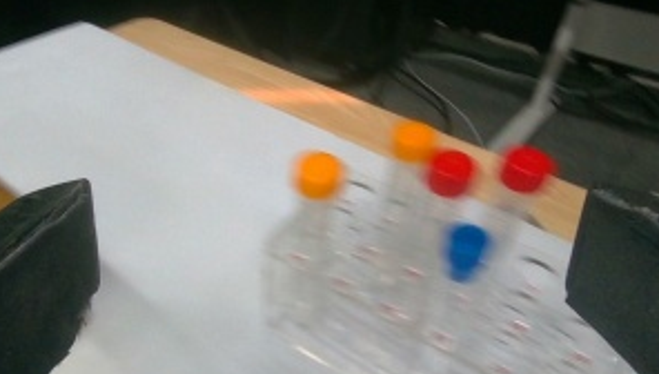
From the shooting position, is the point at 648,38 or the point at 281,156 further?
the point at 648,38

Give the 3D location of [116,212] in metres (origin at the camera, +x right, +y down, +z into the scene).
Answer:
(-0.156, 0.019, 0.343)

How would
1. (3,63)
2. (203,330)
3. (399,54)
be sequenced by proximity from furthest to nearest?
(399,54), (3,63), (203,330)

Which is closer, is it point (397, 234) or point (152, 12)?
point (397, 234)

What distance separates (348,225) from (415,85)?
5.407ft

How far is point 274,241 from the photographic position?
238 millimetres

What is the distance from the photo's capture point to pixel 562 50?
152.9 cm

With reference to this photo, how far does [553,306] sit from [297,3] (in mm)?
1506

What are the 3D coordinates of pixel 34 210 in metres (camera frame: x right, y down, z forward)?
(-0.046, 0.004, 0.071)

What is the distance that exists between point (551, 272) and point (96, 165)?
0.331 m

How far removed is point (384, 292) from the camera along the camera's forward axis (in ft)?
0.733

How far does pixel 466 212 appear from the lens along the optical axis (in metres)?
0.373

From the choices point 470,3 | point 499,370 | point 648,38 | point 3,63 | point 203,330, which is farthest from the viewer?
point 470,3

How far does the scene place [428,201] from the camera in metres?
0.210

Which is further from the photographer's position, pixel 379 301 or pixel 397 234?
pixel 397 234

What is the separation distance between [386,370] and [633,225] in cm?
20.6

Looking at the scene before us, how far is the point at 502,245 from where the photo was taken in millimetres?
235

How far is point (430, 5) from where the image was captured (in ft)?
6.299

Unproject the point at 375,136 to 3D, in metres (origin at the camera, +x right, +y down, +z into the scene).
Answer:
(0.043, -0.049, 0.475)

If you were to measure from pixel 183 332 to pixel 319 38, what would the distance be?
1473mm

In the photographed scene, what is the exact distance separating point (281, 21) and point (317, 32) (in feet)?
0.417

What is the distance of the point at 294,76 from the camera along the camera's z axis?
1.831 feet

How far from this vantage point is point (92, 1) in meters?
1.308
